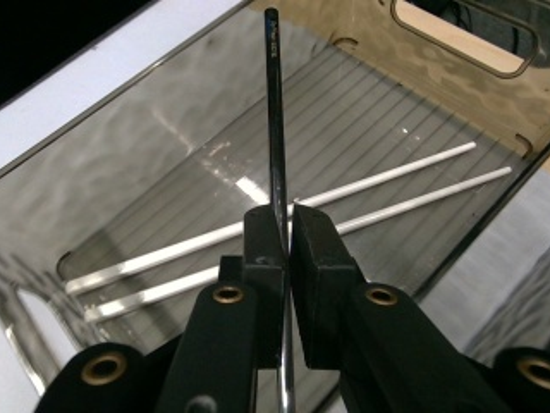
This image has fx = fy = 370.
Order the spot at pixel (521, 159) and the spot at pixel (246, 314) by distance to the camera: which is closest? spot at pixel (246, 314)
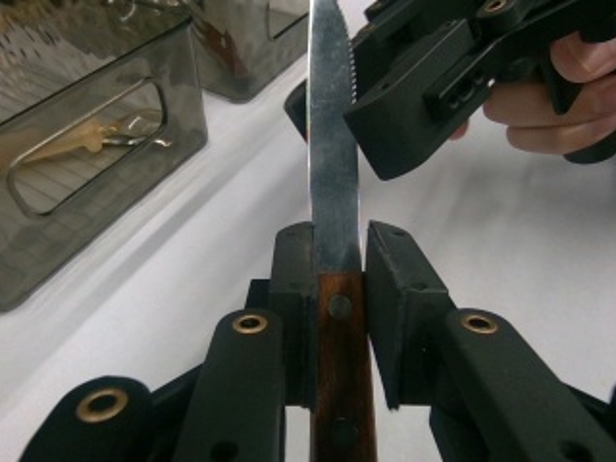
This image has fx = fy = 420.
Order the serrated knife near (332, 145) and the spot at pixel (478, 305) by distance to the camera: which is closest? serrated knife near (332, 145)
